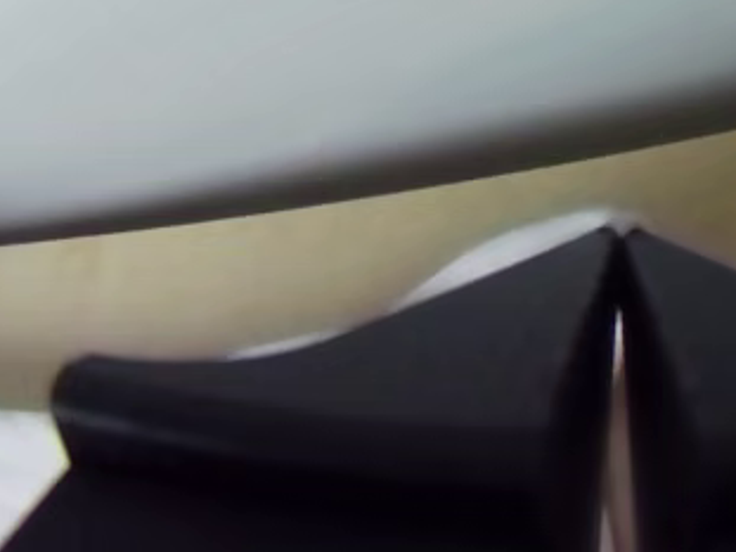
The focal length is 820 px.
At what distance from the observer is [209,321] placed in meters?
0.28

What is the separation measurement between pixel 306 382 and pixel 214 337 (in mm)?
233

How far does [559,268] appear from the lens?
0.282 ft

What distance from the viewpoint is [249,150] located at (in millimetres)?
309

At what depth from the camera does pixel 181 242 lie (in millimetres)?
309

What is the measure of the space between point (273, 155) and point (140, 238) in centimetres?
6.8

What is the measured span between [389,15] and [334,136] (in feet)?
0.23

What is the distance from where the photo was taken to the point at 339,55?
24.8cm

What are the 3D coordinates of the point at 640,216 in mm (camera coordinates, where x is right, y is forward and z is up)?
(69, 201, 14)

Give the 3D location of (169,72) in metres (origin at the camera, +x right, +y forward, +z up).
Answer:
(-0.071, 0.271, 0.065)

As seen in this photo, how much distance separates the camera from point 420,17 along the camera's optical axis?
8.82 inches

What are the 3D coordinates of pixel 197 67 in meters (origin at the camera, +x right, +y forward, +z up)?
(-0.059, 0.266, 0.066)

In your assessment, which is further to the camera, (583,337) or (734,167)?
(734,167)

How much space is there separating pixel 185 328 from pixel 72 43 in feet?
0.34

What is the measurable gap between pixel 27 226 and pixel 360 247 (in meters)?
0.26

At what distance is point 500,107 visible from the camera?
10.19 inches

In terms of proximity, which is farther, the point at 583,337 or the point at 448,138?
the point at 448,138

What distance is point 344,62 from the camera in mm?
250

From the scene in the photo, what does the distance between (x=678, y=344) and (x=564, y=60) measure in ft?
0.62

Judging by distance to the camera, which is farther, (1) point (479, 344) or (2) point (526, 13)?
(2) point (526, 13)

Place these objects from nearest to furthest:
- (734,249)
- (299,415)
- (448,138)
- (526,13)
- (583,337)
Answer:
(299,415) < (583,337) < (734,249) < (526,13) < (448,138)

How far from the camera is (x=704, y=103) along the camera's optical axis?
23.8 cm

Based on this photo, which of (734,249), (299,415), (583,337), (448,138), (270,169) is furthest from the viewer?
(270,169)
